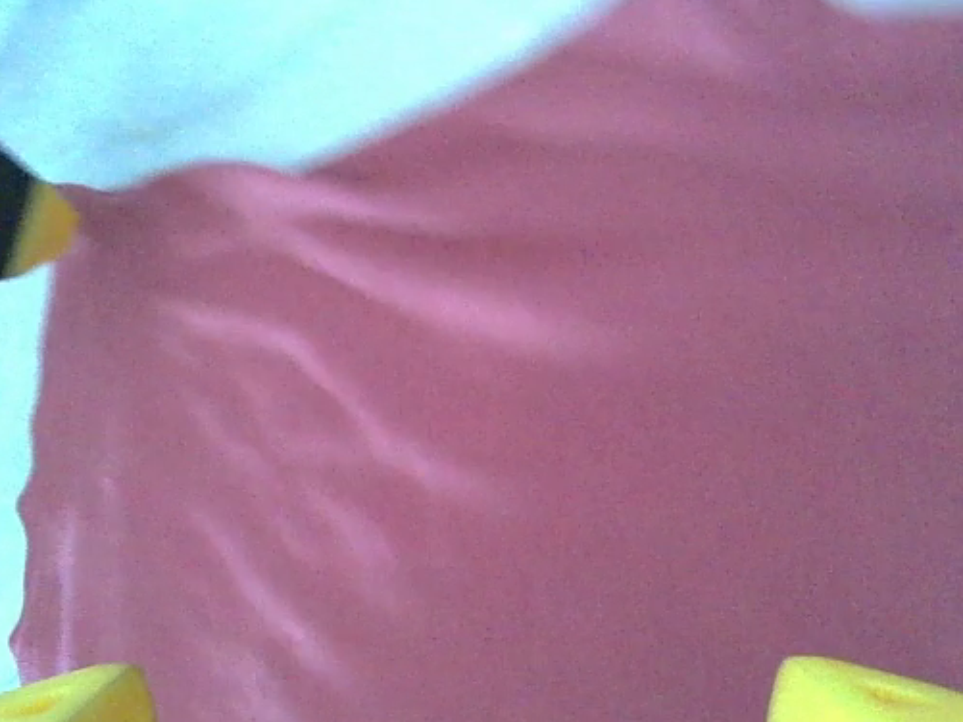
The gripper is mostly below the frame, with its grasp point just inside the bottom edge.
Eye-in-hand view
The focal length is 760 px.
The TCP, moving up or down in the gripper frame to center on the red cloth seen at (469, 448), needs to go 4 centimeters down.
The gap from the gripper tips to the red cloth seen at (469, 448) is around 14 centimeters.
